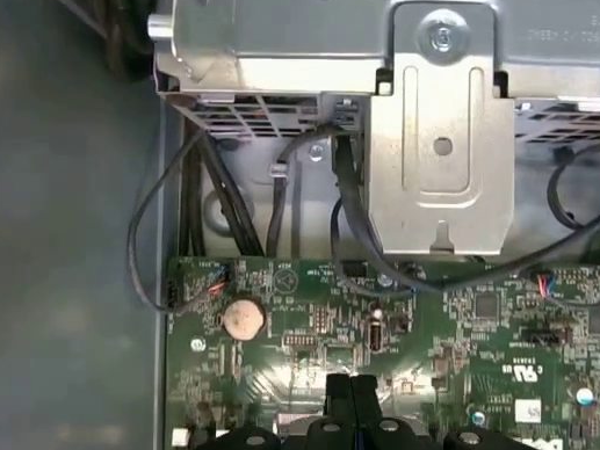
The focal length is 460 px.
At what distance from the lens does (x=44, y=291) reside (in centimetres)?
13.5

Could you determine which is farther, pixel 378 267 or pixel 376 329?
pixel 376 329

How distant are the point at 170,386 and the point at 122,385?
0.153ft

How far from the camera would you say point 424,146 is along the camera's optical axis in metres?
0.15

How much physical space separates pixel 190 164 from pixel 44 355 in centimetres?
13.6

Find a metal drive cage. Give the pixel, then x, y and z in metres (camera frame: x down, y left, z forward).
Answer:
(443, 152), at (-0.024, -0.048, 0.151)

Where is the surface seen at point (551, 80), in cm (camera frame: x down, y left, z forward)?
(-4.9, -8.6, 15.0)

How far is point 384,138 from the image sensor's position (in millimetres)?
151

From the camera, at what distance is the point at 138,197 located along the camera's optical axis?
20.7 centimetres

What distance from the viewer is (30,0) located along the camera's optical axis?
0.411 feet

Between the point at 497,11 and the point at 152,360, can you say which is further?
the point at 152,360

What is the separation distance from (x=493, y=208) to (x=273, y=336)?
0.433ft

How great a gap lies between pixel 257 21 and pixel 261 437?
0.13m

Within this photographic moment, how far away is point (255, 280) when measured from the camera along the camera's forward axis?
236 mm

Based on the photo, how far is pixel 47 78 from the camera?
0.440 ft

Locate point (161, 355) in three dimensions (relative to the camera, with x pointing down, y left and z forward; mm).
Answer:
(66, 70, 238)

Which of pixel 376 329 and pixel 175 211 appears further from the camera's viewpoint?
pixel 175 211

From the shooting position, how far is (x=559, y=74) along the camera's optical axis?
15.0cm
